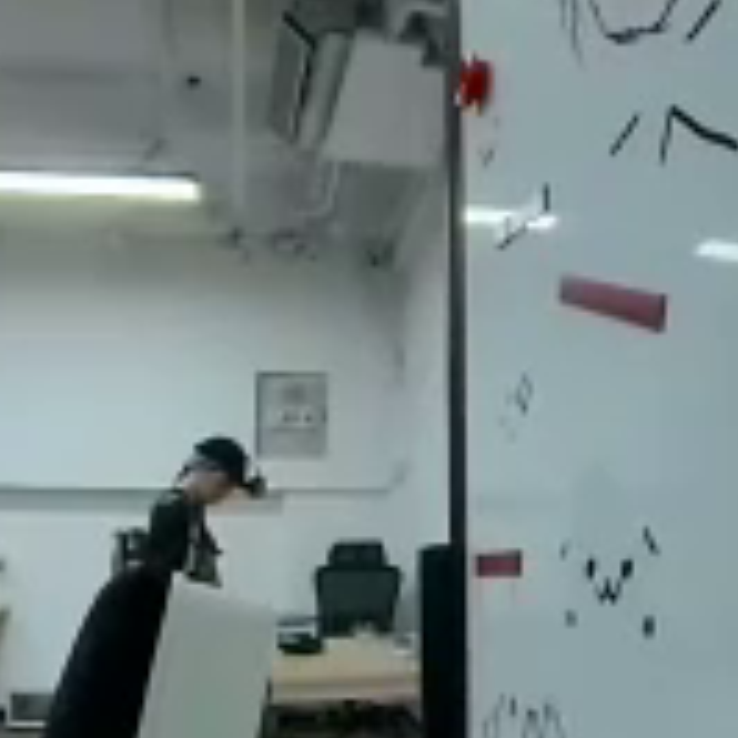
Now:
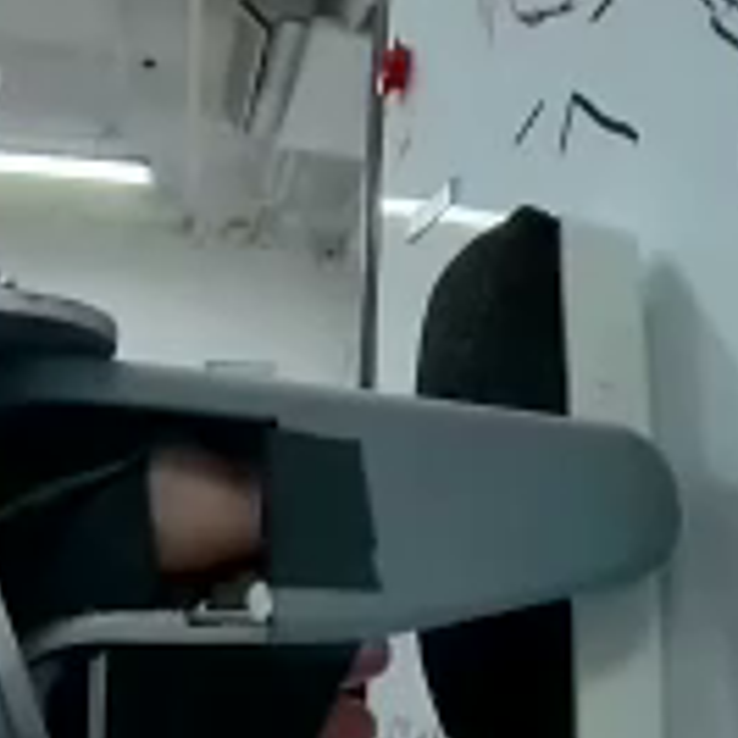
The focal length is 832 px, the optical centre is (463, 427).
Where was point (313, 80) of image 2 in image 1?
[357, 90]
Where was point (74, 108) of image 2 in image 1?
[121, 127]
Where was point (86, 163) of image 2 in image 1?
[134, 181]
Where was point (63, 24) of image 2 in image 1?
[108, 46]
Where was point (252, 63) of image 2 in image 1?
[295, 76]
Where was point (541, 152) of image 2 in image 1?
[639, 162]
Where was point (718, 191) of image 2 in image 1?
out of view
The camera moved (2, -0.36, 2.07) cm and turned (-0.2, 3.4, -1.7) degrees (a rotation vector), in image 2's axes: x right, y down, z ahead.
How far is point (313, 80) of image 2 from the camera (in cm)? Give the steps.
Match in image 1: (357, 90)
Lens distortion: too large to triangulate
Estimated depth ≈ 298.2 cm
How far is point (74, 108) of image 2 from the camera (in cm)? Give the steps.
Match in image 1: (121, 127)
Lens distortion: too large to triangulate
Estimated depth ≈ 370.6 cm
